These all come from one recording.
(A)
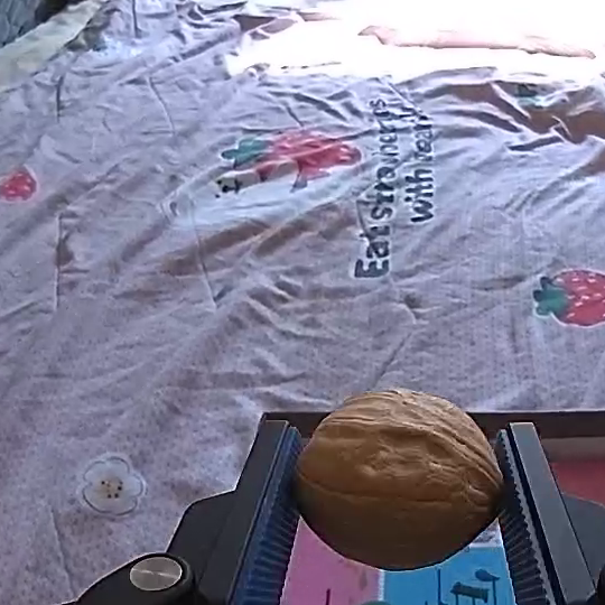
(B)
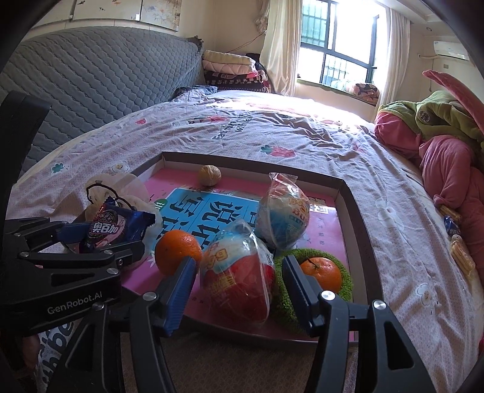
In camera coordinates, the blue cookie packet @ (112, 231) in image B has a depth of 13 cm.
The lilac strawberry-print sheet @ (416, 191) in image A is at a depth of 55 cm.
